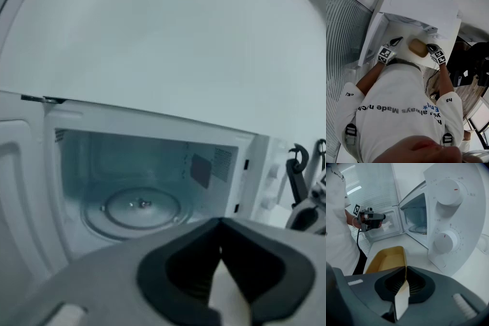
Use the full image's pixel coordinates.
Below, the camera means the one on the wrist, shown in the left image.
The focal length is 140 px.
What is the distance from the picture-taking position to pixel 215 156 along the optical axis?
0.326 meters

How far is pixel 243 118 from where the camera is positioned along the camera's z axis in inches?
24.99

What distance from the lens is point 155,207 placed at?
1.138ft

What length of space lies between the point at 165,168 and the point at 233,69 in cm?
55.2

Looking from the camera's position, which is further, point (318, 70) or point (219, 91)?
point (318, 70)

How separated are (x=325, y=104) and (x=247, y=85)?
1500mm

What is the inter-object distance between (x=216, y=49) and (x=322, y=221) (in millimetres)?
716

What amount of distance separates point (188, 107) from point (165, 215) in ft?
1.362

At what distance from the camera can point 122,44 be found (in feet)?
1.383

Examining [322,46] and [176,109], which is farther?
[322,46]

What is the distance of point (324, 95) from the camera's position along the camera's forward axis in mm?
868

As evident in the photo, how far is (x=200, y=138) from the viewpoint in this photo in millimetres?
220

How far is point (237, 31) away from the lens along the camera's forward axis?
482 mm

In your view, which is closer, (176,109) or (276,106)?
(176,109)

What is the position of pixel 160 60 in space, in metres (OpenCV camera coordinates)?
(-0.028, -0.367, 0.469)

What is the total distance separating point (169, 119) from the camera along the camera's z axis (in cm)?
19.8

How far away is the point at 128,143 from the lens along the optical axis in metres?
0.454

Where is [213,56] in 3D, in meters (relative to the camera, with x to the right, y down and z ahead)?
(0.187, -0.463, 0.503)

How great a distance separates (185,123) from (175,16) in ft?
1.809

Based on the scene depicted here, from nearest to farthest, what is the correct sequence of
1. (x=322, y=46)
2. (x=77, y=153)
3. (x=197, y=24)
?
(x=77, y=153) → (x=197, y=24) → (x=322, y=46)

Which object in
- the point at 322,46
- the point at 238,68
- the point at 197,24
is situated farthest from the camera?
the point at 322,46

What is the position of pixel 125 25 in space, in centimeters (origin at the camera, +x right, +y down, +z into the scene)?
(-16.8, -46.2, 39.9)

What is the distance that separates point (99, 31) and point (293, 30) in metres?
1.332
